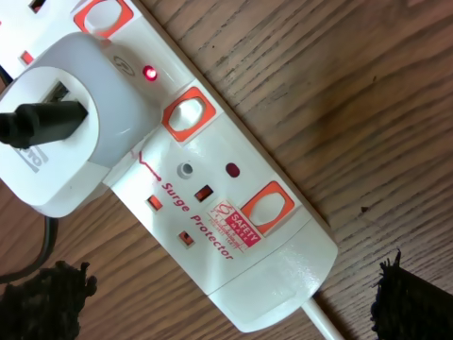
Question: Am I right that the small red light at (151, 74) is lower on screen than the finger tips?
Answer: no

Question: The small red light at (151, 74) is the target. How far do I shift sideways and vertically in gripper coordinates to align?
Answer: 35 millimeters left and 54 millimeters up

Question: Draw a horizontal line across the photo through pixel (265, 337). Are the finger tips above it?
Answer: yes

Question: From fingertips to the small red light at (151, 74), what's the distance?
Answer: 91 millimeters

